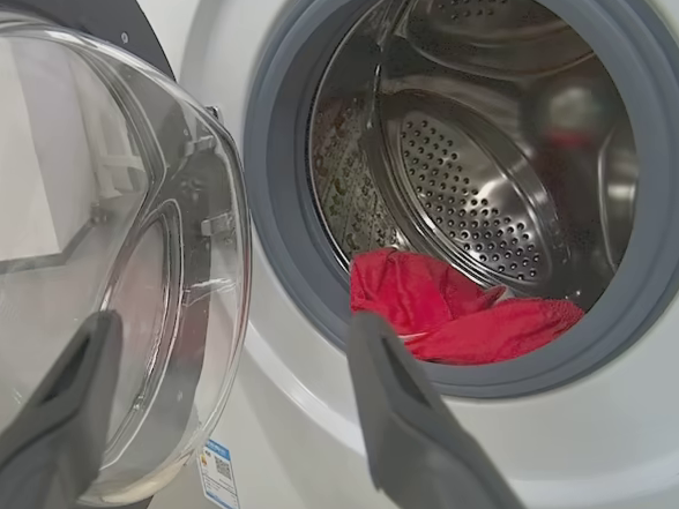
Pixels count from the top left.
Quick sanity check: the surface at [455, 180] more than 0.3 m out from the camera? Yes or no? Yes.
